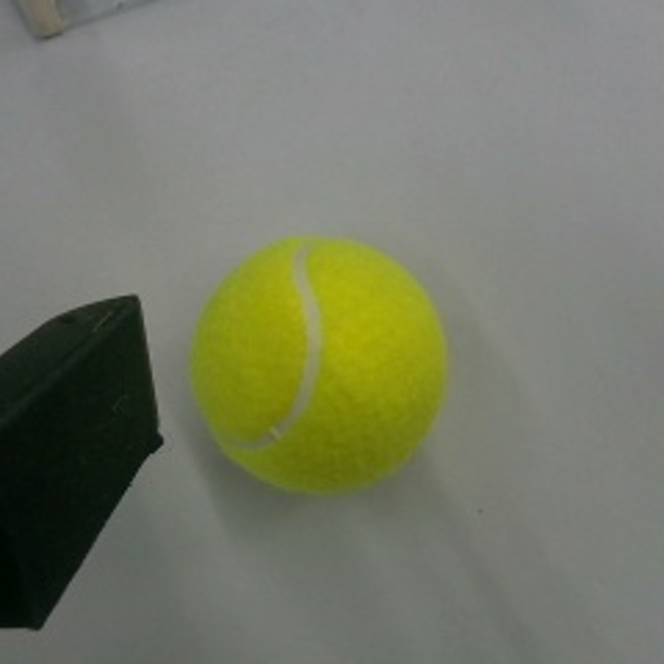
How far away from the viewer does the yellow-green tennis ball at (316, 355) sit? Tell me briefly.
The camera is separated from the yellow-green tennis ball at (316, 355) by 13.1 cm.
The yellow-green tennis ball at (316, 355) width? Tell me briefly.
To fit around the yellow-green tennis ball at (316, 355), the fingers should spread 6.1 cm.
